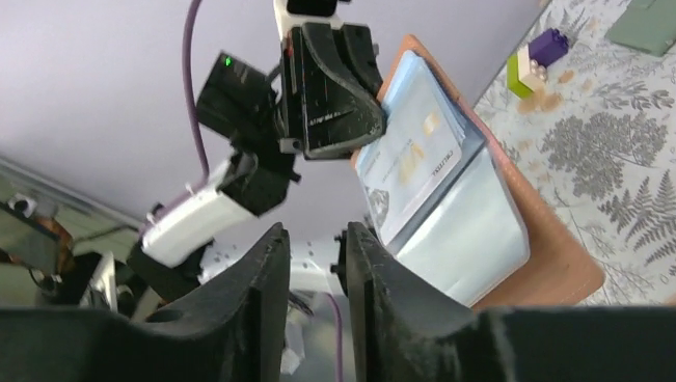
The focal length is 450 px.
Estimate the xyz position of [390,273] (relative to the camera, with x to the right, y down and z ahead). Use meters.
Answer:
(0.011, 0.018, 0.100)

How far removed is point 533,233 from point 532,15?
0.751 meters

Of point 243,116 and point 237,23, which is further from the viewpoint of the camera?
point 237,23

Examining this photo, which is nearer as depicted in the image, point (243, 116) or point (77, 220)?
point (243, 116)

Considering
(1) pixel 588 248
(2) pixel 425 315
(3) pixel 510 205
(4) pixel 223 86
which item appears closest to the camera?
(2) pixel 425 315

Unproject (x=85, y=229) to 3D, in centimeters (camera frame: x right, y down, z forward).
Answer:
(-47.2, 7.3, 81.9)

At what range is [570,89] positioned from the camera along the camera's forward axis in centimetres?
58.4

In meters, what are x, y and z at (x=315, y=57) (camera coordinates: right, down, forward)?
(-0.016, -0.093, 0.310)

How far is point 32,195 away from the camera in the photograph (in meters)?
0.767

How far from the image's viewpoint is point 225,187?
1.504ft

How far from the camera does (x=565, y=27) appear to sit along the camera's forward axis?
25.61 inches

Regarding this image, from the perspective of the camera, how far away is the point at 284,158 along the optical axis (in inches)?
17.29

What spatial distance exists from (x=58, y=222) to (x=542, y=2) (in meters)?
0.945

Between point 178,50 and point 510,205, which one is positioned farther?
point 178,50

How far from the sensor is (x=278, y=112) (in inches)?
14.72

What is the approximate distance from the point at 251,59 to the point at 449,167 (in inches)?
24.59

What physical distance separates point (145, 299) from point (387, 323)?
3.000 ft

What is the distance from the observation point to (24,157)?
0.759m

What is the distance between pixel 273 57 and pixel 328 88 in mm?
484

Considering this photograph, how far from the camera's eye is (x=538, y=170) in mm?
567

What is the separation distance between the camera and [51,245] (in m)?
0.669

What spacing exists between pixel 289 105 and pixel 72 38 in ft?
1.863

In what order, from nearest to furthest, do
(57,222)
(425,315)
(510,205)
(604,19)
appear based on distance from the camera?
(425,315)
(510,205)
(604,19)
(57,222)
